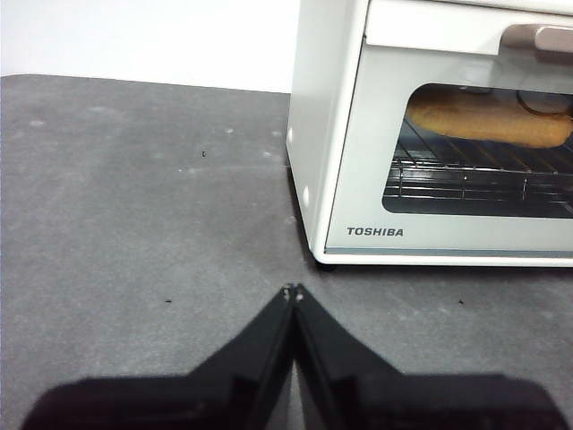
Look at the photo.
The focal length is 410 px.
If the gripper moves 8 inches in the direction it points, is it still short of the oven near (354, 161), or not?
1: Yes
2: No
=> 2
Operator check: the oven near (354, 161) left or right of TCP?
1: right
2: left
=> 1
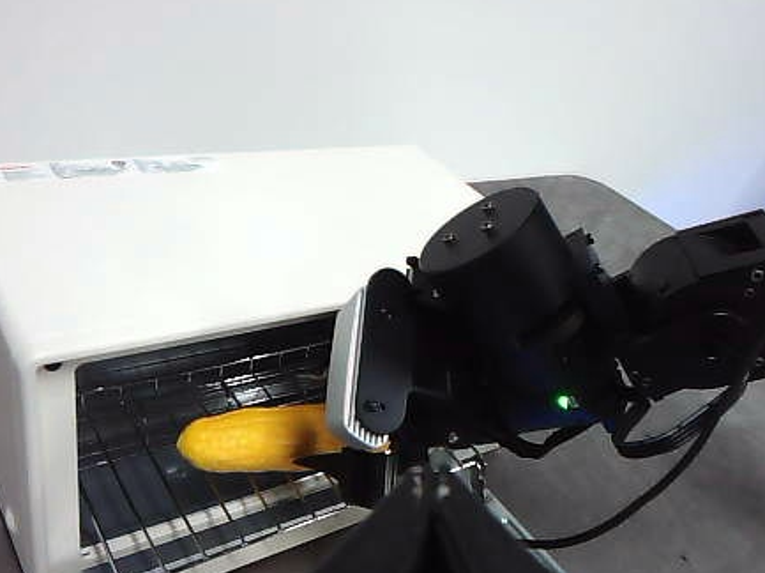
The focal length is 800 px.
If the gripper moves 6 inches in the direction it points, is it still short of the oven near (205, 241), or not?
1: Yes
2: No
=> 1
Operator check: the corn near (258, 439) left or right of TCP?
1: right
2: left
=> 2
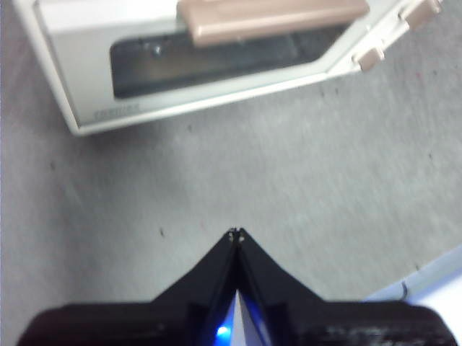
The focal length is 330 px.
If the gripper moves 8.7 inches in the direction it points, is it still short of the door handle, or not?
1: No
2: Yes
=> 1
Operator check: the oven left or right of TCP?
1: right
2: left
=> 2
